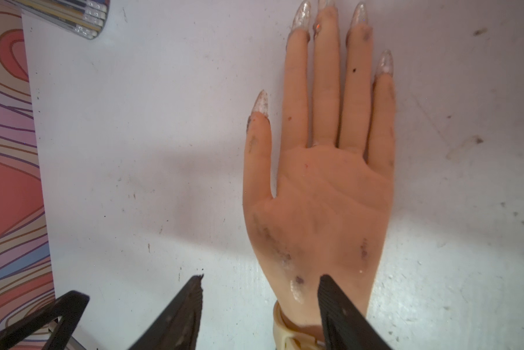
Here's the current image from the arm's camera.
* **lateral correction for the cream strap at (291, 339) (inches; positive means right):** 0.6
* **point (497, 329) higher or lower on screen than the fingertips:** lower
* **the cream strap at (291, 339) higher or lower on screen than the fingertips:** lower
